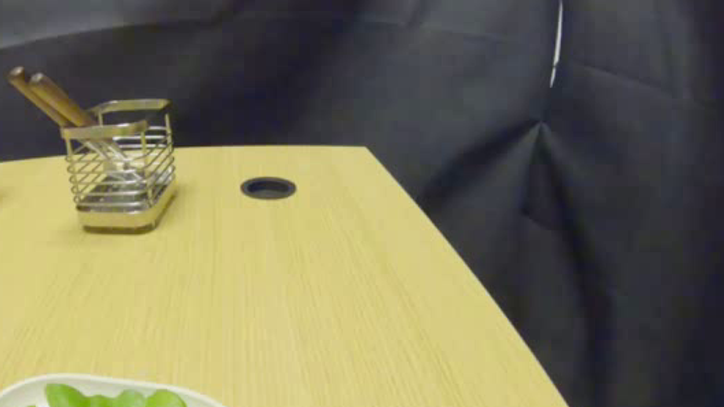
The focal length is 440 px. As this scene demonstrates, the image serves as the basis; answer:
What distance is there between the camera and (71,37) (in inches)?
21.05

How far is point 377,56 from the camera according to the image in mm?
691

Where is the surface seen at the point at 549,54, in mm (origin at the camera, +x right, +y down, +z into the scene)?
(332, -304, 672)

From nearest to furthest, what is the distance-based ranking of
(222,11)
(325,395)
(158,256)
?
1. (325,395)
2. (158,256)
3. (222,11)

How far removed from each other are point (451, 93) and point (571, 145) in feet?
0.716

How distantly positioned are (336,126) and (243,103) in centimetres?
15.8

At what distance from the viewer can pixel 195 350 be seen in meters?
0.221

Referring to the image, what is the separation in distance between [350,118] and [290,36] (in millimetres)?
185

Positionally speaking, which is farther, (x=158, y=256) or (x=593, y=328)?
(x=593, y=328)

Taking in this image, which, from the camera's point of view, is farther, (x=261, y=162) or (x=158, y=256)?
(x=261, y=162)

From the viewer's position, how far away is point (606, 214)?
0.601 metres

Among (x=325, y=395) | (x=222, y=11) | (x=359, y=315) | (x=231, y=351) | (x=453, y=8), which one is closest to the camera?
(x=325, y=395)

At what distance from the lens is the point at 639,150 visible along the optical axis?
54.0cm

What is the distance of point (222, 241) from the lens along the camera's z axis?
0.347m

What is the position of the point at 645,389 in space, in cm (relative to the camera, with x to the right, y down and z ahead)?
(44.8, 28.4, 50.3)

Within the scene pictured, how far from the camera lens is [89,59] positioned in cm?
55.9

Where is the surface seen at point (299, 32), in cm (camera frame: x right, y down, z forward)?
(-8.4, -31.5, 64.8)

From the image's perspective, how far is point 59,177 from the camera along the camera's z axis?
46.1cm

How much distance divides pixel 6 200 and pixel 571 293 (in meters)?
0.820

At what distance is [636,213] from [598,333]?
0.223 metres

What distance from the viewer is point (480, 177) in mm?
772

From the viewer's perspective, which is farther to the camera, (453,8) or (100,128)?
(453,8)

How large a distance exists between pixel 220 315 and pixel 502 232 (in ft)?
2.114
